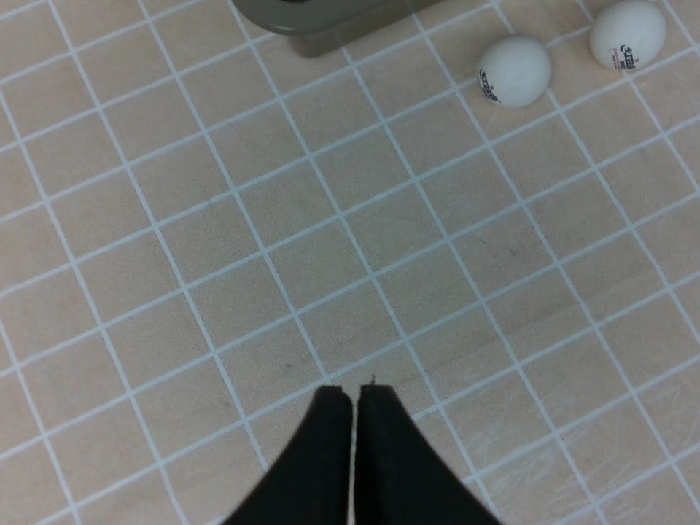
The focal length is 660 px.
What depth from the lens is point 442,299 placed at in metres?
0.362

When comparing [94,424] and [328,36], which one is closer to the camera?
[94,424]

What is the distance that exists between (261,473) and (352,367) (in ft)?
0.237

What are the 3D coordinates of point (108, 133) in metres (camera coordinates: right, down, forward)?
(-0.138, -0.074, 0.376)

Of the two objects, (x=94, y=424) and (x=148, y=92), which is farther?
(x=148, y=92)

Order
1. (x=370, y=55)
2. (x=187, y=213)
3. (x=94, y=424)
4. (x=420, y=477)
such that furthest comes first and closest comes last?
(x=370, y=55) > (x=187, y=213) > (x=94, y=424) > (x=420, y=477)

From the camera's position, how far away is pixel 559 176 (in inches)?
14.98

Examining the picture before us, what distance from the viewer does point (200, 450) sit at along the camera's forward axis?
0.340m

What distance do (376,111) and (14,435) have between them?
263mm

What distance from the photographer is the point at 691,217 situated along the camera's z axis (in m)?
0.378

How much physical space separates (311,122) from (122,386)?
180 mm

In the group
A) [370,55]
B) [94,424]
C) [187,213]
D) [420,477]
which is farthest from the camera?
[370,55]

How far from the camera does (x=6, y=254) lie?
358mm

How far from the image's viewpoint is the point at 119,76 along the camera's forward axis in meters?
0.383

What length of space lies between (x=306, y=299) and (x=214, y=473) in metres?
0.102

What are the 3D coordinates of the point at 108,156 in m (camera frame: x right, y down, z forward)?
(-0.137, -0.060, 0.373)

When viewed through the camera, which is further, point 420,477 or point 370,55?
point 370,55

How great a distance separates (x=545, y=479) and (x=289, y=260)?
0.178 meters

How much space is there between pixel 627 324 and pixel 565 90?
14.0 cm

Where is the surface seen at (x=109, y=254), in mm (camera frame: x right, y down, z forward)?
(-132, -5, 360)

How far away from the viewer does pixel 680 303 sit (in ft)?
1.204

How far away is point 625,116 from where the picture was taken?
1.280 feet

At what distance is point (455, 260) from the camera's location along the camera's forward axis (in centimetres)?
36.7
